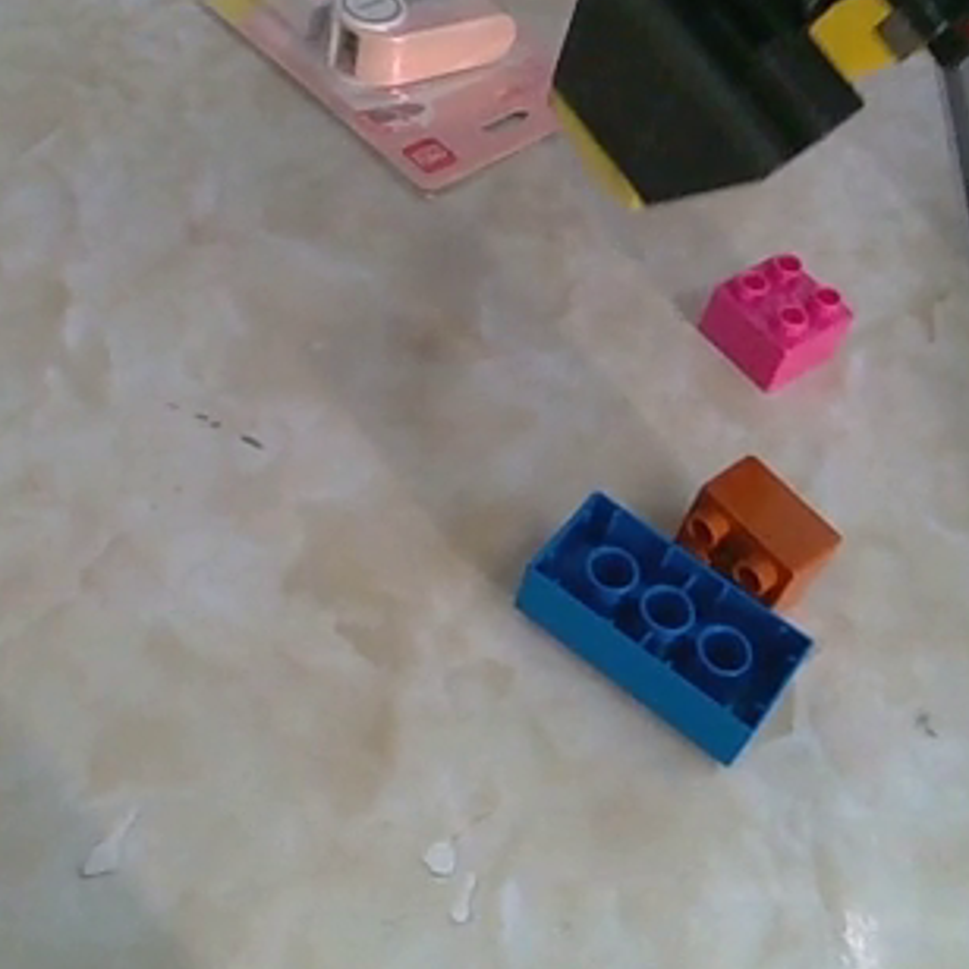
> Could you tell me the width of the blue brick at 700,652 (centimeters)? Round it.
4
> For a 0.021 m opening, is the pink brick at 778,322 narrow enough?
No.
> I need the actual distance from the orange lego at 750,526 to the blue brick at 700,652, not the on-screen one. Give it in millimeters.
34
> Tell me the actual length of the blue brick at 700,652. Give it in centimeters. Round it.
6
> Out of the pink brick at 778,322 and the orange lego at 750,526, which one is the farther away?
pink brick
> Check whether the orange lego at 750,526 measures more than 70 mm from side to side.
No.
